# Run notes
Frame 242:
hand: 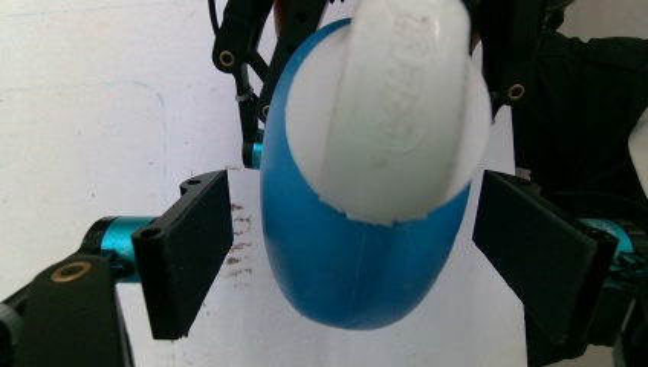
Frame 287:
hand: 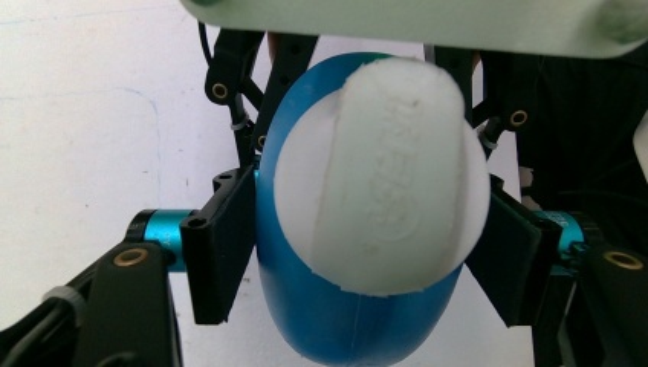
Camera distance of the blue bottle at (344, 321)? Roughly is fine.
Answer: about 84 millimetres
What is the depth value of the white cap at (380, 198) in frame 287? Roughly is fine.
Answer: about 61 millimetres
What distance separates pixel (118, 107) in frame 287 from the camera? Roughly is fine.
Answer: about 292 millimetres
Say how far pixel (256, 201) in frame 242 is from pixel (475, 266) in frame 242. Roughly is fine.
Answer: about 192 millimetres
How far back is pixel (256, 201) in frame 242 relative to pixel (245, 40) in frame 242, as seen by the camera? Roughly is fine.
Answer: about 166 millimetres
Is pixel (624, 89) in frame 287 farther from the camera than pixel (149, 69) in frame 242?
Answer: yes
